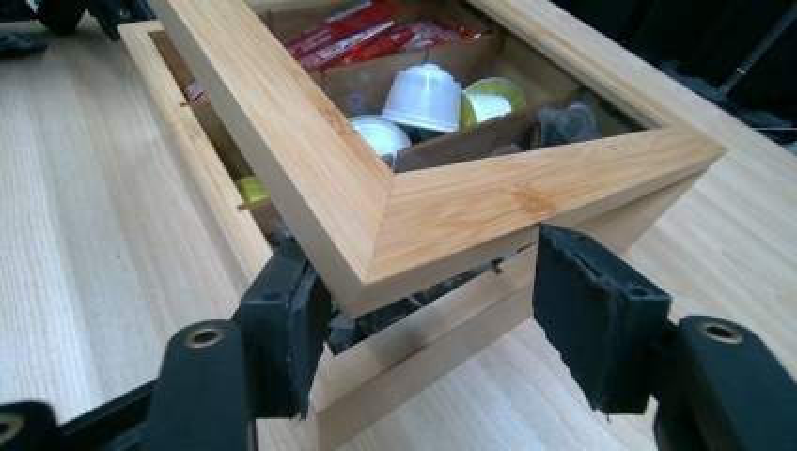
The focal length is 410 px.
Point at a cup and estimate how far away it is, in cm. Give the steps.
Location: (421, 106)
Edges: (392, 89), (459, 102)
Size in pixels = √((459 - 392)² + (102 - 89)²) = 68 px
Physical size ≈ 3.8 cm
Depth = focal length · physical size / size in pixels = 410 · 3.8 / 68 = 22.9 cm
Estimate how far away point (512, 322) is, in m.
0.200
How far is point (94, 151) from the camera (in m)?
0.255
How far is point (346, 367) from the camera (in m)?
0.122
